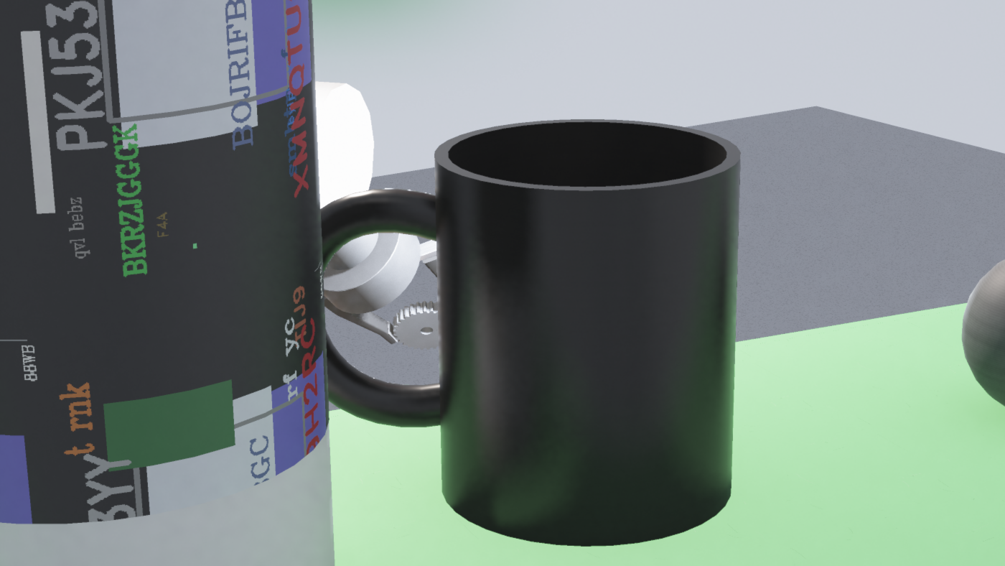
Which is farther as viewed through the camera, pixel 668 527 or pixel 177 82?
pixel 668 527

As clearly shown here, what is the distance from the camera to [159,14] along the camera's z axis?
29.8cm

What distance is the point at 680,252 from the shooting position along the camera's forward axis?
0.39 metres

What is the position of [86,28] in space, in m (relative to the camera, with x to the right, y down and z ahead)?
(-0.066, -0.040, 0.294)

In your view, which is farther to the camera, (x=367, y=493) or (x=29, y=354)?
(x=367, y=493)

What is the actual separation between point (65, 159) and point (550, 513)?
5.70 inches

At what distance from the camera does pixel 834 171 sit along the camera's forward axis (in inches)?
243.06

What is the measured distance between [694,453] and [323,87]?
929mm

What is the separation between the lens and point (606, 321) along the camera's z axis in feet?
1.26

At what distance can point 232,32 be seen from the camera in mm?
308

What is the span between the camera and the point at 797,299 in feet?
15.98

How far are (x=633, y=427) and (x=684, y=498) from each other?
0.90 inches

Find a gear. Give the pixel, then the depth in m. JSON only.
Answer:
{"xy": [418, 325], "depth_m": 1.511}

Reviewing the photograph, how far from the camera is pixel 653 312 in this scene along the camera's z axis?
38.5cm

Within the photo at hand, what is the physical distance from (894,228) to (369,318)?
419.9cm

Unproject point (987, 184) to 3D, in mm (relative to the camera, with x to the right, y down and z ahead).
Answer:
(1561, -318, 5989)

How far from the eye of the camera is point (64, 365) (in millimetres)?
309

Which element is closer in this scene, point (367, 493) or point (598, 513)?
point (598, 513)
